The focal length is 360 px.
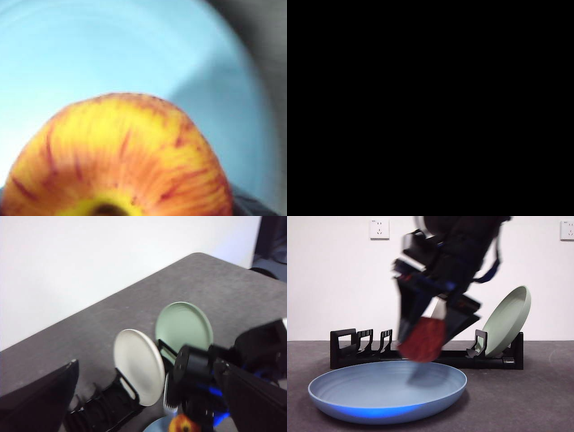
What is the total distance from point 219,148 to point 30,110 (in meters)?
0.108

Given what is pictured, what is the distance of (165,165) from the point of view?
9.0 centimetres

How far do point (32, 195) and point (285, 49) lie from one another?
15.2 cm

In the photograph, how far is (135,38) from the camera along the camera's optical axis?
20.2cm

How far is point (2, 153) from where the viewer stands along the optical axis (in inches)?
8.18

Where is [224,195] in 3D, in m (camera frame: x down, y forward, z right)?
(0.023, 0.096, 0.021)

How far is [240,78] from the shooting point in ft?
0.594

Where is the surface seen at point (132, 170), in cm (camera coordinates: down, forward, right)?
(1.5, 9.0, -0.3)

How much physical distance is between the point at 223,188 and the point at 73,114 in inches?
1.74

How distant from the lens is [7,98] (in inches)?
8.30

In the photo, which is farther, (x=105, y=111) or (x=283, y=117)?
(x=283, y=117)

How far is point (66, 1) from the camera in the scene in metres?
0.207

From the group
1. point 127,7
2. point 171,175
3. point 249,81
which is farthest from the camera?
point 127,7

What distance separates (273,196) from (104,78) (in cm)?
10.7

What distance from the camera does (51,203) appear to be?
0.090 m

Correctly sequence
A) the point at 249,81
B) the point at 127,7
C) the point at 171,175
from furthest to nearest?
the point at 127,7, the point at 249,81, the point at 171,175

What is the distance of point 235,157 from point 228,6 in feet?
0.262

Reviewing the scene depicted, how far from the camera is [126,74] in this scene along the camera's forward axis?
201 millimetres

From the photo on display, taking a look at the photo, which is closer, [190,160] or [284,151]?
[190,160]

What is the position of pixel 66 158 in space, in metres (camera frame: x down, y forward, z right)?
(0.013, 0.091, -0.019)

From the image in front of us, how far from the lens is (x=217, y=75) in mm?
187

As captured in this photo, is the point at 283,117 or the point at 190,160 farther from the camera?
the point at 283,117

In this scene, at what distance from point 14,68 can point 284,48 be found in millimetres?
149
